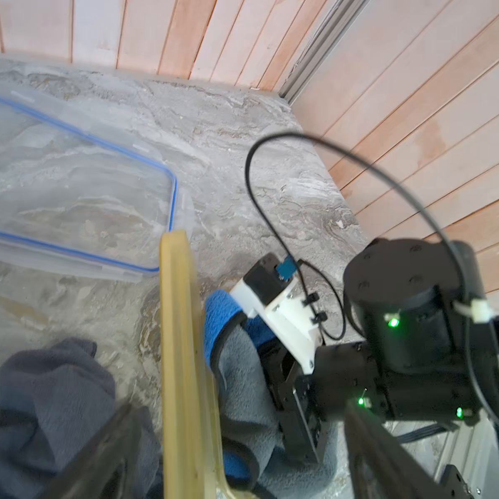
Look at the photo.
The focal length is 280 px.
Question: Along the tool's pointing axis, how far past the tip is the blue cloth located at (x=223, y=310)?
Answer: Something like 0.114m.

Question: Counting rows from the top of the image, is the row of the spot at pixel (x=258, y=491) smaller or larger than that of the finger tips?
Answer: The row number is larger for the spot at pixel (x=258, y=491).

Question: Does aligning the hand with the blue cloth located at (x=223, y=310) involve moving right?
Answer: No.

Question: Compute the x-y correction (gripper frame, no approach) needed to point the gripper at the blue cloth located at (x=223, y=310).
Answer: You'd move 0.015m left and 0.047m down.

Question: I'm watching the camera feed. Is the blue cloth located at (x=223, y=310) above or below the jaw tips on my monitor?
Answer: In the image, the blue cloth located at (x=223, y=310) is above the jaw tips.

